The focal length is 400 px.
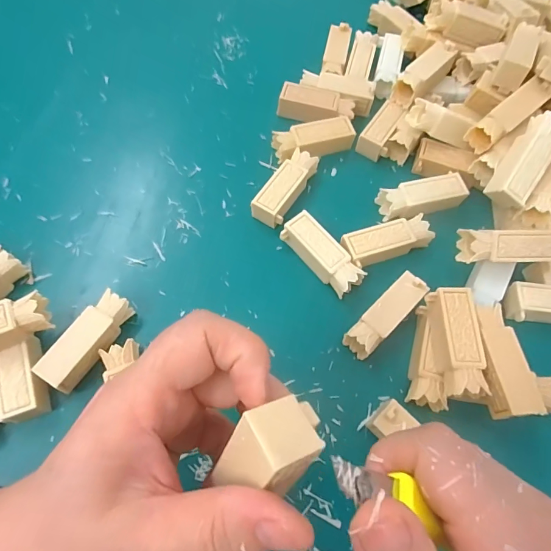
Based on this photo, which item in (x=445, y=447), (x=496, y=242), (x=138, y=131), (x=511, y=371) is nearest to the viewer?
(x=445, y=447)

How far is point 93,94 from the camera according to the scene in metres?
0.34

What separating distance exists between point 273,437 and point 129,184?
0.24 metres

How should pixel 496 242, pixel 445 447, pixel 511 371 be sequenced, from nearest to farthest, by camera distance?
1. pixel 445 447
2. pixel 511 371
3. pixel 496 242

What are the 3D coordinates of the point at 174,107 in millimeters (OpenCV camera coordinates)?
(-84, -140, 334)

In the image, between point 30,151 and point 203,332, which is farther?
point 30,151

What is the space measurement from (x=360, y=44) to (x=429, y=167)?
0.436ft

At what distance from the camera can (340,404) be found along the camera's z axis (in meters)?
0.25

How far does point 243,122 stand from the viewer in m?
0.33

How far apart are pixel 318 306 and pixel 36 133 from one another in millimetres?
261

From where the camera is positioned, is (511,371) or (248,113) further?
(248,113)

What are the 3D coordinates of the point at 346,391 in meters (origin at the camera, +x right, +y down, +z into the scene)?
(0.044, 0.072, 0.249)

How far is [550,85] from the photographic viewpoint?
276 mm

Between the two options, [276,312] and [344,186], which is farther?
[344,186]

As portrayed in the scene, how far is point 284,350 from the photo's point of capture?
25.7cm

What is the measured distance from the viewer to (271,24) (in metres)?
0.39

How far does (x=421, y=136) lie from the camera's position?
30.8cm

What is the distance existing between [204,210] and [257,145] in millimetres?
74

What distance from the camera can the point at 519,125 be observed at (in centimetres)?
27.6

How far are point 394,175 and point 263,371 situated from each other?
23.8cm

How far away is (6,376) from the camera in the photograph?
22.3 centimetres

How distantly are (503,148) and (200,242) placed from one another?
221mm

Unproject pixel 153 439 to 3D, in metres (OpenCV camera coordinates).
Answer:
(-0.038, 0.051, 0.125)
